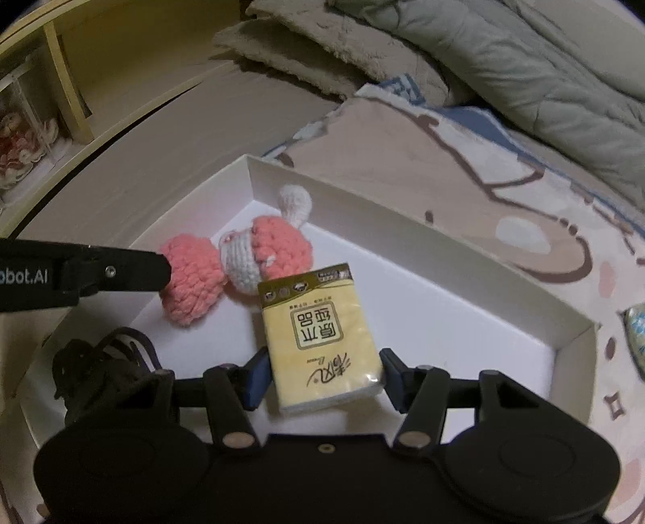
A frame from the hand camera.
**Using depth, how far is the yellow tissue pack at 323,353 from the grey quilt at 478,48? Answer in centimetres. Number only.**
49.6

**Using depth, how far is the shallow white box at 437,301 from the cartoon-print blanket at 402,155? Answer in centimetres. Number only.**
17.9

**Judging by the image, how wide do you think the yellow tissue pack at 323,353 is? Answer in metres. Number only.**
0.044

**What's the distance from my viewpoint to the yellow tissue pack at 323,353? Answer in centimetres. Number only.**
12.4

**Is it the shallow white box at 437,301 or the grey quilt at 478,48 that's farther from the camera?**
grey quilt

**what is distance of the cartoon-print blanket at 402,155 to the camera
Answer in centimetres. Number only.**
30.4

